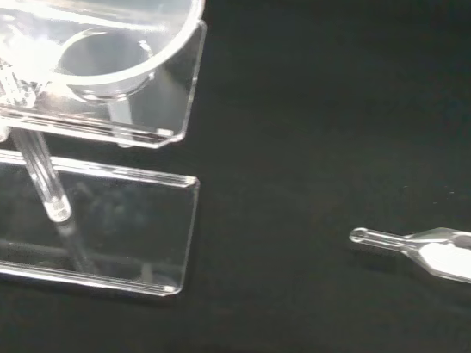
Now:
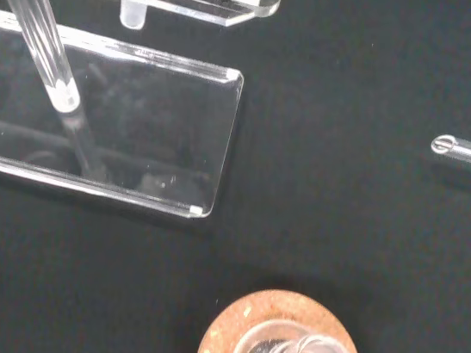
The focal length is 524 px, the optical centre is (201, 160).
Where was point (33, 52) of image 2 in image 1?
[33, 178]
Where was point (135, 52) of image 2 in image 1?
[113, 170]
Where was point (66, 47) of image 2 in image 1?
[59, 172]
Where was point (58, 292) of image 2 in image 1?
out of view
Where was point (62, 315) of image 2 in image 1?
out of view
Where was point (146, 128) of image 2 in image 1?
[125, 228]
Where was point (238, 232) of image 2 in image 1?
[204, 305]
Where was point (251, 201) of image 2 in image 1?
[213, 278]
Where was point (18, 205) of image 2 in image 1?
[24, 300]
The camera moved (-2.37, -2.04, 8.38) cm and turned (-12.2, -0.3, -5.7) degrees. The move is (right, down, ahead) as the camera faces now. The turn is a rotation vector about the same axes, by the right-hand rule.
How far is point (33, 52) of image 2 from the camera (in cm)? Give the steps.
Same point in image 1: (33, 178)
Lens distortion: small
With the camera's turn undone = (33, 178) rotated by (12.2, 0.3, 5.7) degrees = (38, 49)
Shift in x = 38 - 33 = 5 px, too small to triangulate
Depth ≈ 26.4 cm
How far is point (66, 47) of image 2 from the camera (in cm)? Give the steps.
Same point in image 1: (59, 172)
Lens distortion: small
With the camera's turn undone = (59, 172) rotated by (12.2, 0.3, 5.7) degrees = (64, 45)
Shift in x = 64 - 66 = -2 px, too small to triangulate
Depth ≈ 33.2 cm
